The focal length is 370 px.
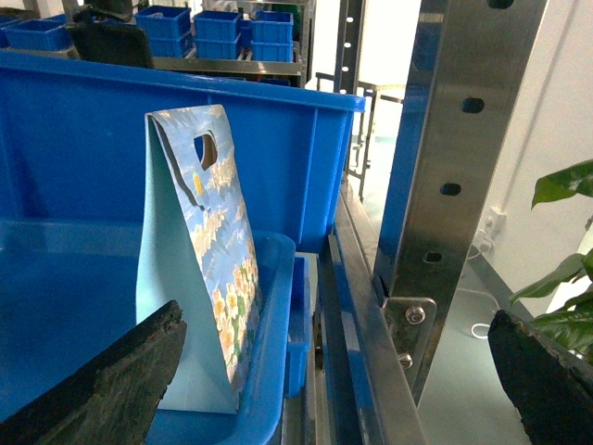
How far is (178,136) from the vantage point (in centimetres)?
16.7

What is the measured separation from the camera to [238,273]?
9.29 inches

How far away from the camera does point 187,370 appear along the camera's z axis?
19.0cm

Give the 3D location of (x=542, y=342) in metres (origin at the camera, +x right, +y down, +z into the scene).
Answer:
(0.053, 0.025, 0.083)

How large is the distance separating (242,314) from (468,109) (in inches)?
6.93

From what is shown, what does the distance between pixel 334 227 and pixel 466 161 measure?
215mm

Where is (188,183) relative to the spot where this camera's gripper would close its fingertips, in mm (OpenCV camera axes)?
(-62, -45, 69)

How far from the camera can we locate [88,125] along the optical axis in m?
0.34

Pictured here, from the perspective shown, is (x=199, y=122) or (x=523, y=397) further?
(x=199, y=122)

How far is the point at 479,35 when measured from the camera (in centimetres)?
18.5

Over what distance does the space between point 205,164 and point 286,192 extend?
17.9 centimetres

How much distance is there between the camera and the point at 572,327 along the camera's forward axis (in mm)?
878

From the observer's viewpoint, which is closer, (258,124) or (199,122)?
(199,122)

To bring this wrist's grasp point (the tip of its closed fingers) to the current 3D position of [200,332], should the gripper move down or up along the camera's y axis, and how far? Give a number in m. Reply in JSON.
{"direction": "down", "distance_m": 0.027}

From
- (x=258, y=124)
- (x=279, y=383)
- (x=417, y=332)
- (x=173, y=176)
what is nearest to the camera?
(x=173, y=176)

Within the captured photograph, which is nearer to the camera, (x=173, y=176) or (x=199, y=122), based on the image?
(x=173, y=176)

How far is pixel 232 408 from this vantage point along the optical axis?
199 mm

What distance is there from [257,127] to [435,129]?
18.6 cm

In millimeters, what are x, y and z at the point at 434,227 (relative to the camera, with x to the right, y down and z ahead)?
(83, -2, 239)

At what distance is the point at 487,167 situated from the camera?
21.8 cm

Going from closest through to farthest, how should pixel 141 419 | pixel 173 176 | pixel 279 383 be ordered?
pixel 141 419
pixel 173 176
pixel 279 383

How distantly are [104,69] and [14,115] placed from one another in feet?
0.32

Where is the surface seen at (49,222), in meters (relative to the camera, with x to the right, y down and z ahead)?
(-0.253, -0.008, 0.367)

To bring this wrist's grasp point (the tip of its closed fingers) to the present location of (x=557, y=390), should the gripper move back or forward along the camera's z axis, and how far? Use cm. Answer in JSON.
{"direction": "back", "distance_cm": 2.5}

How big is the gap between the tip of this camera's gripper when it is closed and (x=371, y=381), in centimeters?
13.6

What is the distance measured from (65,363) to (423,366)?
10.42 inches

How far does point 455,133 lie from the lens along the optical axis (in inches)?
8.23
